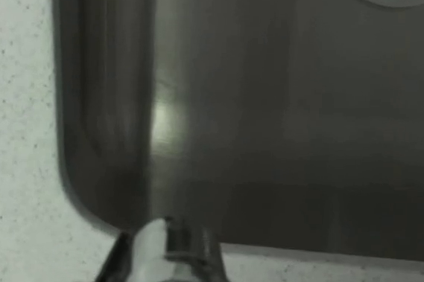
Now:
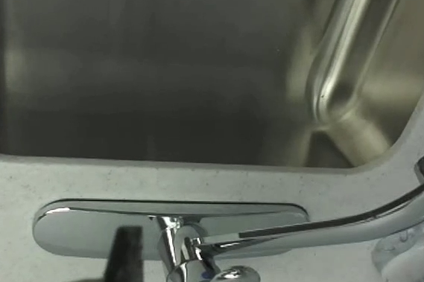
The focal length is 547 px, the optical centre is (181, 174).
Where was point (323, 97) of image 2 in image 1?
out of view
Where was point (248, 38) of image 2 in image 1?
out of view
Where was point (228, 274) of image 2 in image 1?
out of view
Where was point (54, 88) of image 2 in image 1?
[212, 152]
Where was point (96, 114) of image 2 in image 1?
[265, 187]
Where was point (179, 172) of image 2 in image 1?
[399, 275]
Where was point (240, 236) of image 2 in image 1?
out of view
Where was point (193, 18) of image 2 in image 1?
[407, 55]
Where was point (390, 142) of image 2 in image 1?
out of view
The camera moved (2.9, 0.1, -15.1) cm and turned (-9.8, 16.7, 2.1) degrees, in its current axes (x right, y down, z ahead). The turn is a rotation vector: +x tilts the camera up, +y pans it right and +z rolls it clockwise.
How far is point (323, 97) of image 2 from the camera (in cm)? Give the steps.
Match in image 1: out of view, so can't triangulate
Depth ~ 60.1 cm
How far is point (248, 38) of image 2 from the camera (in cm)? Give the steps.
Match in image 1: out of view, so can't triangulate
Depth ~ 57.4 cm
